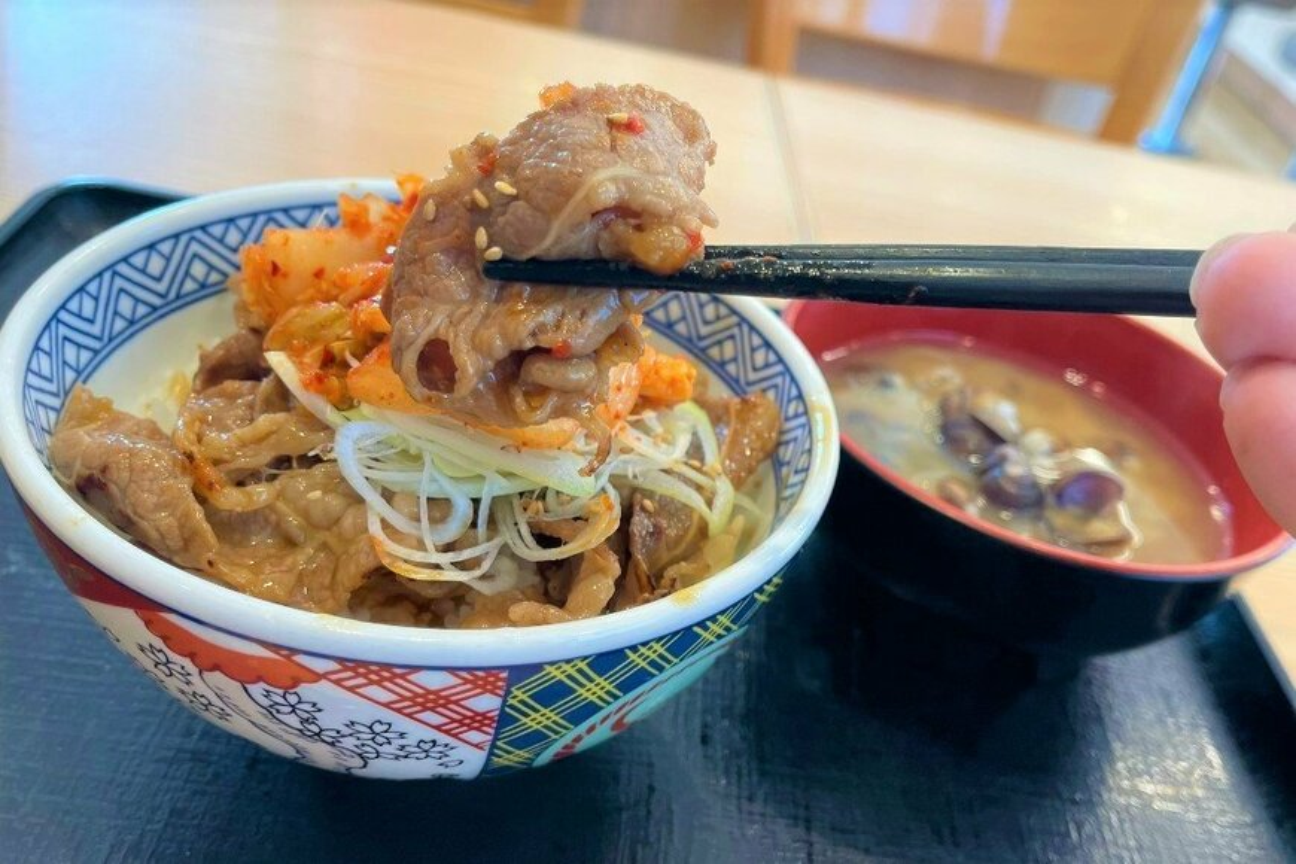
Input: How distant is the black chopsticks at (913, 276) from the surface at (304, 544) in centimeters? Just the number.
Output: 12.5
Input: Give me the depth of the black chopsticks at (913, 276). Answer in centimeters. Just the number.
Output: 25.4
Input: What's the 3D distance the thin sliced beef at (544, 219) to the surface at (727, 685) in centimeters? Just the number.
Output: 12.3
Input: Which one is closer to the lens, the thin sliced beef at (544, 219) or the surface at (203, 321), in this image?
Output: thin sliced beef at (544, 219)
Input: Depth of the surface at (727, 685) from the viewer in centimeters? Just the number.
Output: 31.2
